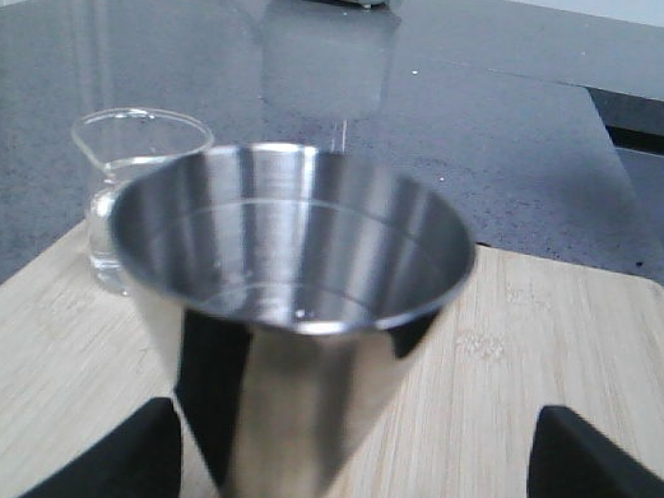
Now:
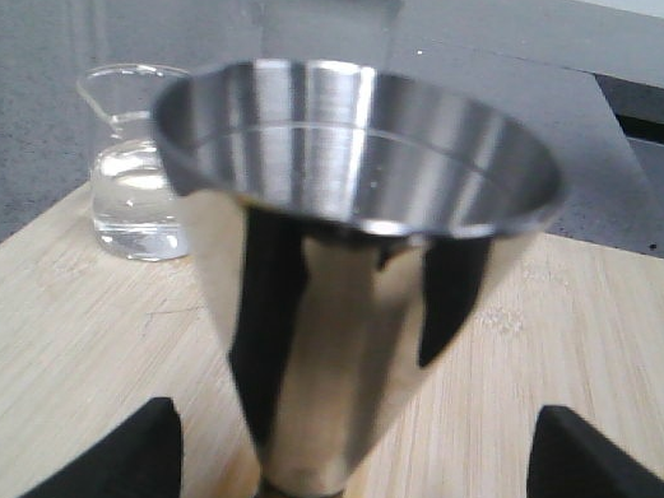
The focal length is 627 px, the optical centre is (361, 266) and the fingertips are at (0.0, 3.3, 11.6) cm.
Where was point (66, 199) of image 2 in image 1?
[66, 237]
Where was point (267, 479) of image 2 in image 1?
out of view
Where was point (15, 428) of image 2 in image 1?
[15, 467]
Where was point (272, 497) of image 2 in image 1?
out of view
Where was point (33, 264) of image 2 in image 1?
[33, 303]
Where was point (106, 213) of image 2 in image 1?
[102, 251]
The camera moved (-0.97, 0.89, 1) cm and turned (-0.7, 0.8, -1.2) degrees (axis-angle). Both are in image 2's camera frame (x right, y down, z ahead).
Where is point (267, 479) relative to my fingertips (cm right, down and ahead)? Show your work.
In image 1: out of view, so can't triangulate
Estimated depth ≈ 9.7 cm
Right of the camera = (x - centre x) × depth / focal length = (267 - 361) × 9.7 / 627 = -1.5 cm
Down from the camera = (y - centre y) × depth / focal length = (479 - 266) × 9.7 / 627 = 3.3 cm
Offset = (right, down, depth) - fingertips = (-1.5, 3.3, 9.7) - (0.0, 3.3, 11.6) = (-1.5, 0.0, -1.9) cm
Between the fingers? yes
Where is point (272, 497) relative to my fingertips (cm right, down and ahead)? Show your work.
In image 1: out of view, so can't triangulate
Estimated depth ≈ 9.8 cm
Right of the camera = (x - centre x) × depth / focal length = (272 - 361) × 9.8 / 627 = -1.4 cm
Down from the camera = (y - centre y) × depth / focal length = (497 - 266) × 9.8 / 627 = 3.6 cm
Offset = (right, down, depth) - fingertips = (-1.4, 3.6, 9.8) - (0.0, 3.3, 11.6) = (-1.4, 0.3, -1.8) cm
Between the fingers? yes
